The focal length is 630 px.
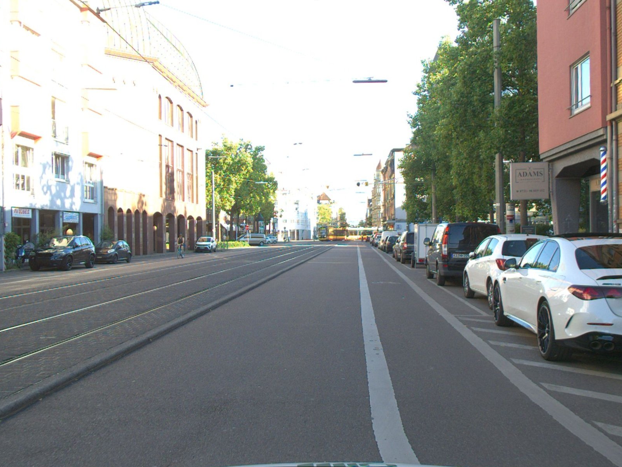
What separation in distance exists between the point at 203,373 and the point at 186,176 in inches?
2368

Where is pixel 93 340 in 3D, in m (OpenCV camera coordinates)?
(-3.02, 1.42, 8.74)

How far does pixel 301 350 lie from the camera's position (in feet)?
27.4

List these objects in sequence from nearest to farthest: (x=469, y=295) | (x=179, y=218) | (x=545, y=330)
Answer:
(x=545, y=330) → (x=469, y=295) → (x=179, y=218)

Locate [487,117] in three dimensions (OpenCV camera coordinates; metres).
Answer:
(9.45, -5.93, 33.59)

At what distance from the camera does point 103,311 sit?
12.3 metres

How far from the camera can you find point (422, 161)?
172 feet

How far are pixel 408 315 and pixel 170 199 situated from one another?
2001 inches

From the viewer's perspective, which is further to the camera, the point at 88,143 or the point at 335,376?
the point at 88,143

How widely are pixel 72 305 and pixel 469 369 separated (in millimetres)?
9247

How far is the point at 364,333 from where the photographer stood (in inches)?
379

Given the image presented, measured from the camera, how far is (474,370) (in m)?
7.16

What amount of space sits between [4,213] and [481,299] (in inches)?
1019

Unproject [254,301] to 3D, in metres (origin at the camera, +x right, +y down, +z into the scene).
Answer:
(-1.29, 1.46, 14.21)

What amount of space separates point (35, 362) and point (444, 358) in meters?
4.88

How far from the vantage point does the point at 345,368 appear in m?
7.21

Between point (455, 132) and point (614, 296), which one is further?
point (455, 132)

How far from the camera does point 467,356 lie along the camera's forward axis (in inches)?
309

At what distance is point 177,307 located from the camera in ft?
41.5

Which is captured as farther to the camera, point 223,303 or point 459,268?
point 459,268

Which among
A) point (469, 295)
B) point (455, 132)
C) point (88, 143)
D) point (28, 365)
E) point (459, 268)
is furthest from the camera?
point (88, 143)

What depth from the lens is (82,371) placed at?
6.70 m

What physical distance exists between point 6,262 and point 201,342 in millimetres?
25871
